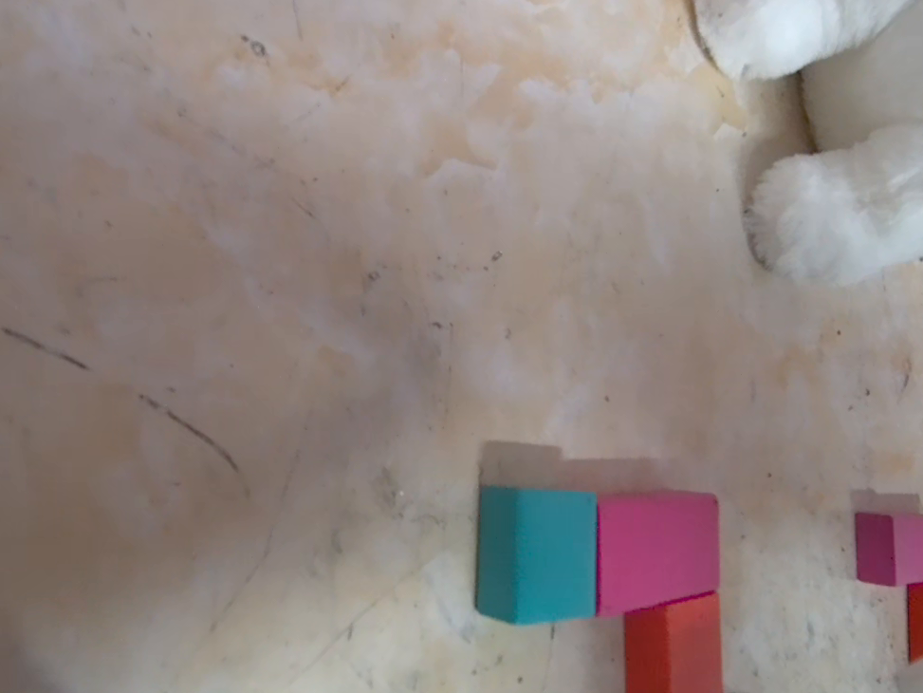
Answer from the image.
Test: the teal block at (539, 526) width greater than 4.8 cm? No.
In this picture, how far from the camera is the red block at (672, 636)? Roughly is fine. 18 cm.
Could you figure out which of the magenta square at (659, 530) and the small magenta block at (906, 553) is farther away? The small magenta block.
